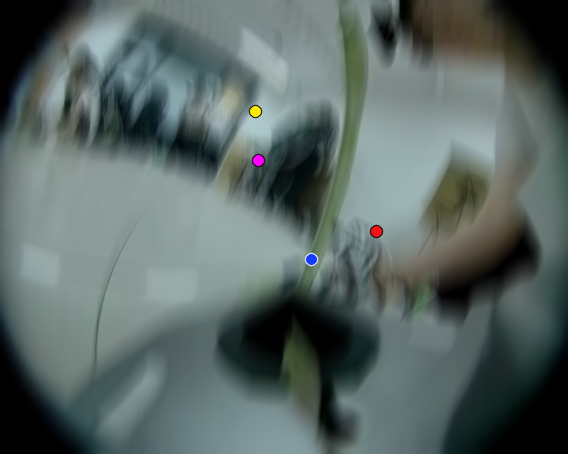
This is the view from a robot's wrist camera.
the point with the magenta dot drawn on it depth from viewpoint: 2.50 m.
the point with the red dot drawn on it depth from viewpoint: 1.32 m.
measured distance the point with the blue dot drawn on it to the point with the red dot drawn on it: 1.53 m.
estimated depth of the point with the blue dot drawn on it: 0.13 m.
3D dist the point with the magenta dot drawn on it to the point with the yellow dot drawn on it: 1.42 m.
